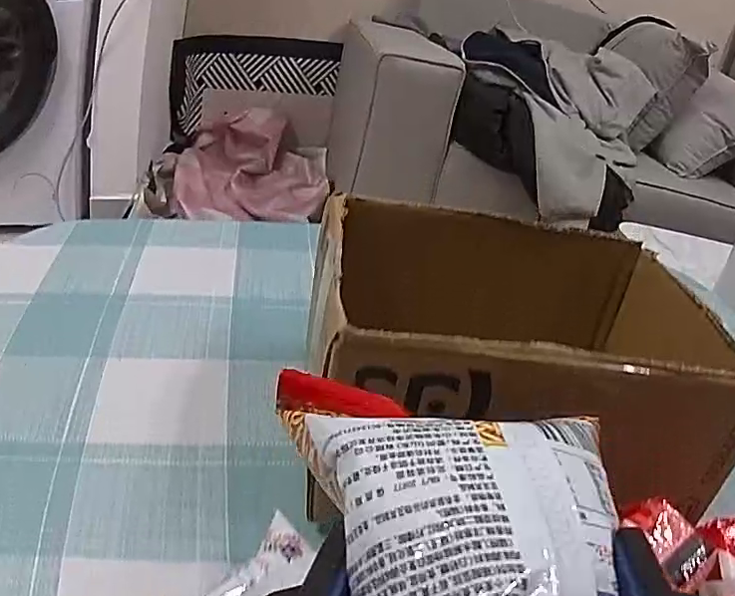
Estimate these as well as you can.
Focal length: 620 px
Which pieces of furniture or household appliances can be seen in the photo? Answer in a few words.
A table, a sofa and part of a front-loading washing machine

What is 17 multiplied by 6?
17 multiplied by 6 is 102.

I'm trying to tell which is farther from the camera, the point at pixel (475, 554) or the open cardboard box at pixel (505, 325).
The open cardboard box

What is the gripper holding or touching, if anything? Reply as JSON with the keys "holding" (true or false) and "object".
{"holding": true, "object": "shiny white packet with printed text"}

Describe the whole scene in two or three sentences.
In a living space, an open cardboard box sits on a table with a teal and white checked cloth, and a printed white packet is held in front of it. Other wrapped items lie close by on the table. Behind it are a grey sofa with clothes and cushions on it, a pink cloth by a patterned black and white panel, and part of a washing machine.

